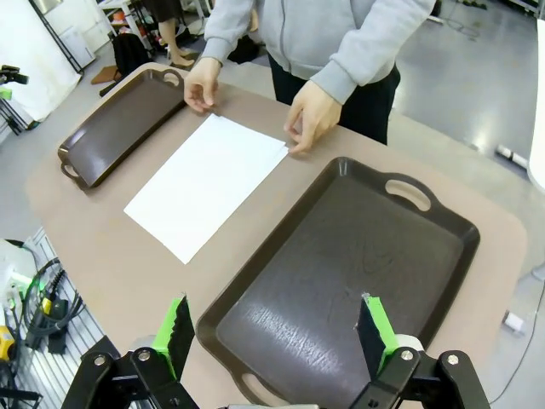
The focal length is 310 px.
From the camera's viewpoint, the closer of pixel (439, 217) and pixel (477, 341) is pixel (477, 341).
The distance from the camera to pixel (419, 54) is 206.4 centimetres.
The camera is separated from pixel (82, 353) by 59.2 centimetres.
